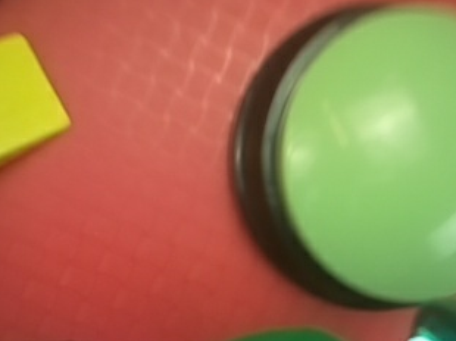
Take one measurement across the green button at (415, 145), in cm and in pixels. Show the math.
Physical span ≈ 7.1 cm
Opposite edges: (415, 8), (415, 302)
Span in pixels = 302 − 8 = 294 px
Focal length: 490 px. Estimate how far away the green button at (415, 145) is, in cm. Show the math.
Depth = focal length × physical span / span in pixels = 490 × 7.1 / 294 = 11.8 cm
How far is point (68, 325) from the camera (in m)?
0.141
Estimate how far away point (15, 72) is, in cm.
13.0
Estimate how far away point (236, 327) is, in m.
0.150
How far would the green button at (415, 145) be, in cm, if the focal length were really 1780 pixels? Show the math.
Depth = focal length × physical span / span in pixels = 1780 × 7.1 / 294 = 43.0 cm
